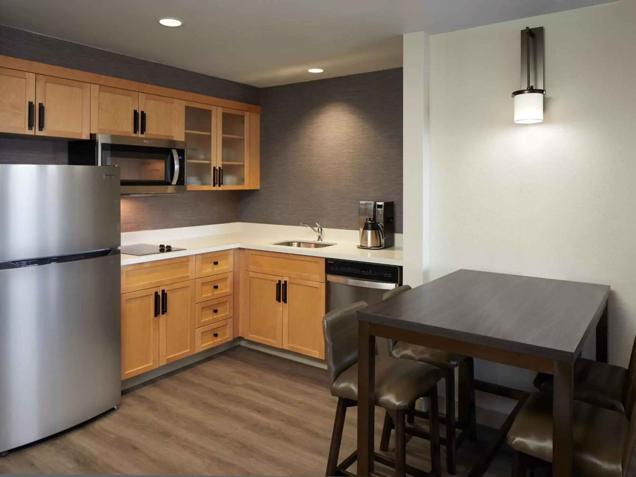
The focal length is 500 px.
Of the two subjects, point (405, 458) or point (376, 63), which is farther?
point (376, 63)

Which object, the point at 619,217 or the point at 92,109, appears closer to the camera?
the point at 619,217

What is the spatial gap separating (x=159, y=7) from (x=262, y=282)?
223cm

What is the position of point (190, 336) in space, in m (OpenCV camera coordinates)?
(-1.00, 0.77, 3.90)

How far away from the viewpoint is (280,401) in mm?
3387

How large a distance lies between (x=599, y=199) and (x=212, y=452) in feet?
8.28

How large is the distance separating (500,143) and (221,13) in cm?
179

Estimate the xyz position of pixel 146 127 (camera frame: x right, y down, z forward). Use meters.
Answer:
(-1.32, -0.85, 3.80)

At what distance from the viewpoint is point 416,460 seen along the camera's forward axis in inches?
104

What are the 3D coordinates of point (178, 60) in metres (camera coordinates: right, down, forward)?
(-1.09, -1.38, 3.85)

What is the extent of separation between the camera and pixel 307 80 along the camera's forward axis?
4.56m

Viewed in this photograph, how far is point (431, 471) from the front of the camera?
7.43ft

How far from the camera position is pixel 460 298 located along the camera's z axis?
240 cm

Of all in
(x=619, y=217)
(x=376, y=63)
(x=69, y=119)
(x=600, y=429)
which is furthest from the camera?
(x=376, y=63)

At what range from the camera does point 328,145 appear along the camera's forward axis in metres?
4.50

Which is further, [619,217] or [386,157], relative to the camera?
[386,157]

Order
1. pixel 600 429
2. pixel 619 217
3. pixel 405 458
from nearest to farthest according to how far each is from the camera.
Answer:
pixel 600 429
pixel 405 458
pixel 619 217

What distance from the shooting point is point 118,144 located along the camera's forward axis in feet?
11.5

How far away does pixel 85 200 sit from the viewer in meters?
2.91

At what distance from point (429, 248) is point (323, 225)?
145cm

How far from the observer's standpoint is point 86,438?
2845mm

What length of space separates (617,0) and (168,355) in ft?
11.8

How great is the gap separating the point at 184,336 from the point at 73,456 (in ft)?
4.24
